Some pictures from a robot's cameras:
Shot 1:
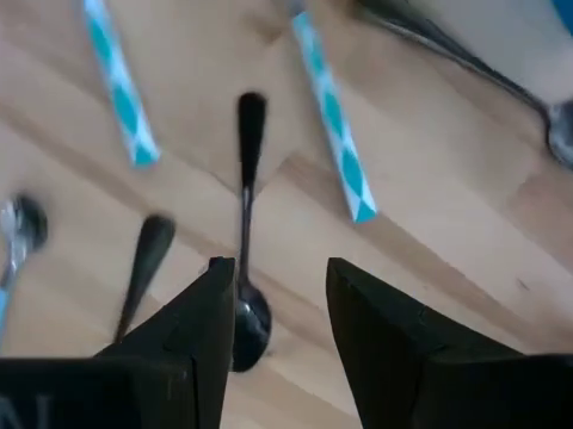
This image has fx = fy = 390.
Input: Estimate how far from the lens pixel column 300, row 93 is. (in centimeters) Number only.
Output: 21.9
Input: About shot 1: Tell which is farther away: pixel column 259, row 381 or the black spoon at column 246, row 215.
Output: pixel column 259, row 381
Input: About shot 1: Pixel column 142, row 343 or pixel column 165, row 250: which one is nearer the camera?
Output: pixel column 142, row 343
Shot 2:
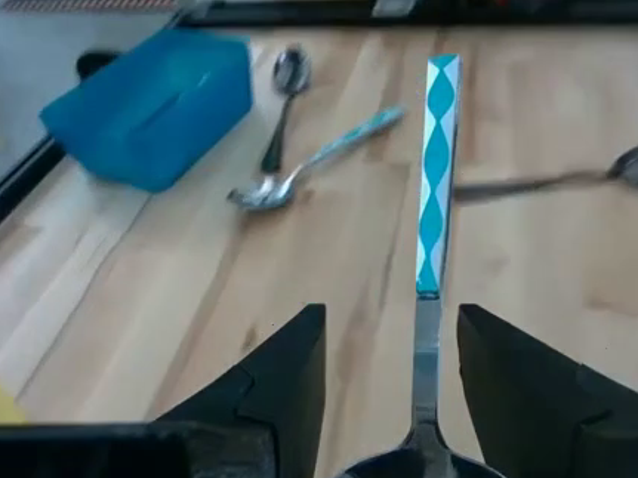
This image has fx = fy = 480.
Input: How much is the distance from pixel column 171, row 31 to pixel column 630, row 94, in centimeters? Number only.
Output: 48.9
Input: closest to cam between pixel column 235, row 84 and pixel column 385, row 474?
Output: pixel column 385, row 474
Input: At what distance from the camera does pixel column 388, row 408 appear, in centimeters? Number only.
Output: 27.7
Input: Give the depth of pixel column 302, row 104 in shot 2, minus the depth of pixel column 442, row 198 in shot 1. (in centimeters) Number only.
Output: 27.8
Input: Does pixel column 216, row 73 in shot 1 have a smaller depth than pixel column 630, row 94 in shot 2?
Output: Yes
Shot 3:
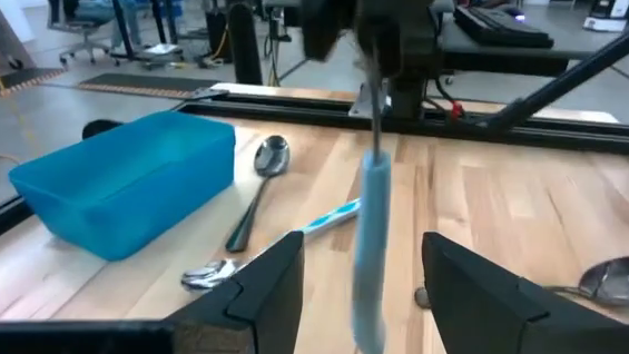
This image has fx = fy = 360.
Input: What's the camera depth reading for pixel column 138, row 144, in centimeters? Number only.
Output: 44.1
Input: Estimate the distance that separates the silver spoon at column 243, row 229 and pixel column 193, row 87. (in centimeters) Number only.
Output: 329.6
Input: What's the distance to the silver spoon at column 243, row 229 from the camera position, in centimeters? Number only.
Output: 35.8
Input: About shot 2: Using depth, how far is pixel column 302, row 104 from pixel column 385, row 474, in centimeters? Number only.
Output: 48.0
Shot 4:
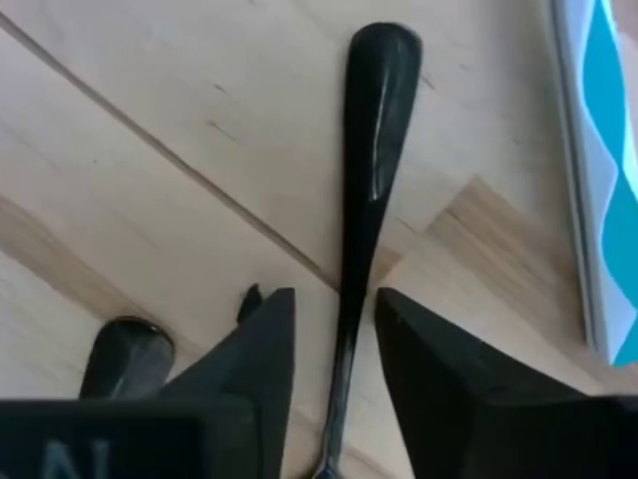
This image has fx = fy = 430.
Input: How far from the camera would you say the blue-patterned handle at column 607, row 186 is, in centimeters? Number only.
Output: 9.2
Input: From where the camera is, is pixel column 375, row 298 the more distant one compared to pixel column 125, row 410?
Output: Yes
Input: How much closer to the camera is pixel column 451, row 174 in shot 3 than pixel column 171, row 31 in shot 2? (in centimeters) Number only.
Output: 9.6
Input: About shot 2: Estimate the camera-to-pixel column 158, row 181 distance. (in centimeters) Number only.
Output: 44.1
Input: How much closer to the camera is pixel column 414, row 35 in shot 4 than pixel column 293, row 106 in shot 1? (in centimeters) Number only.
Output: 13.3
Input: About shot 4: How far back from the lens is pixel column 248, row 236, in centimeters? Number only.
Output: 9.7
